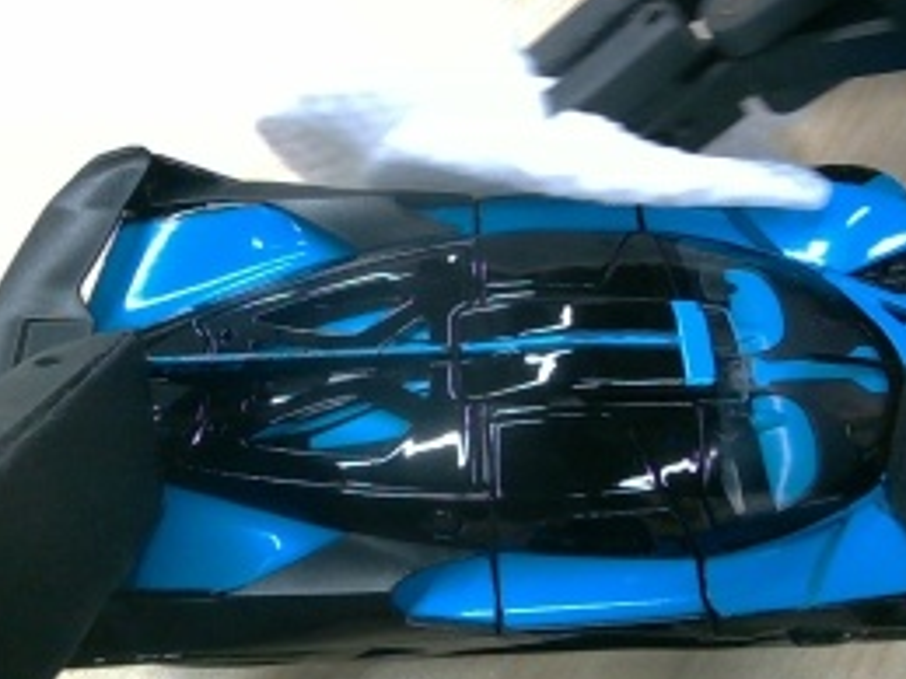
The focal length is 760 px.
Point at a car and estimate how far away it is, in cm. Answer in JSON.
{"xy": [526, 404], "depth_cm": 8.5}
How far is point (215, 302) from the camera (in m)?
0.094
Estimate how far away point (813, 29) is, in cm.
9.9
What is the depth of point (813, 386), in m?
0.089
